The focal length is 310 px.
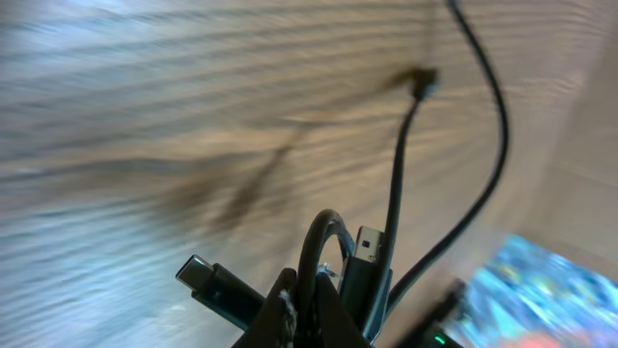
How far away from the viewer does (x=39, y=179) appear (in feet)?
0.296

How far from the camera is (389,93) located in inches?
7.60

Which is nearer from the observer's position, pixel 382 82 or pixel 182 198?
pixel 182 198

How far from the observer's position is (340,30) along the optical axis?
5.74 inches

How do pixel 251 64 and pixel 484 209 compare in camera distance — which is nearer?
pixel 251 64

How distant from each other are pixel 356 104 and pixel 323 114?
26mm

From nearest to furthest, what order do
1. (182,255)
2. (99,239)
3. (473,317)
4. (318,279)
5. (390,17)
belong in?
(318,279) < (99,239) < (182,255) < (390,17) < (473,317)

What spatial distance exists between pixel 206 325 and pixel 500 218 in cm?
64.0

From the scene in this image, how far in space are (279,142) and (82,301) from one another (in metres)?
0.098

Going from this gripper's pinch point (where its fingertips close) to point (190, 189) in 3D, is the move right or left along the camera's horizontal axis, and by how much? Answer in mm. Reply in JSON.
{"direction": "left", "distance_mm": 47}

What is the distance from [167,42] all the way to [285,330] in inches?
3.58

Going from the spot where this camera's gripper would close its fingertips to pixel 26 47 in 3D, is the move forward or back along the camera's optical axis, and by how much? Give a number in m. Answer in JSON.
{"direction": "back", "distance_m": 0.017}

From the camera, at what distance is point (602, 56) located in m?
0.680

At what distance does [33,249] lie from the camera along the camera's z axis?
9.6cm

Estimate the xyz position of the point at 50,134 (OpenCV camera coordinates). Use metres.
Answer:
(-0.073, -0.011, 0.088)

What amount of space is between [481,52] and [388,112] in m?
0.127

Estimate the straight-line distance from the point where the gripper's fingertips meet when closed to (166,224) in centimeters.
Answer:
6.5

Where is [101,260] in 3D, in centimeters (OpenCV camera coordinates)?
(-7.5, 3.1, 11.2)

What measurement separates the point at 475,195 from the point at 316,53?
370 millimetres

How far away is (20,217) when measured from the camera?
91 millimetres

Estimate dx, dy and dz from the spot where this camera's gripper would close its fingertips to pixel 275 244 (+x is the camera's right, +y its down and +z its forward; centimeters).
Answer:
(-1.8, 0.5, 8.0)

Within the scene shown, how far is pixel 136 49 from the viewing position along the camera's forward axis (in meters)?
0.094

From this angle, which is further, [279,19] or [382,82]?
[382,82]

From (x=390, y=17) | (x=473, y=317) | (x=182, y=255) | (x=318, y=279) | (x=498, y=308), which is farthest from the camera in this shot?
(x=473, y=317)

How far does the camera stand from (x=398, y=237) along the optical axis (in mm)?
295

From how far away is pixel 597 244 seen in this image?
0.749m

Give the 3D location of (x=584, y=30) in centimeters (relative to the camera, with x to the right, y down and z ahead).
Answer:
(42.6, -22.4, 48.3)
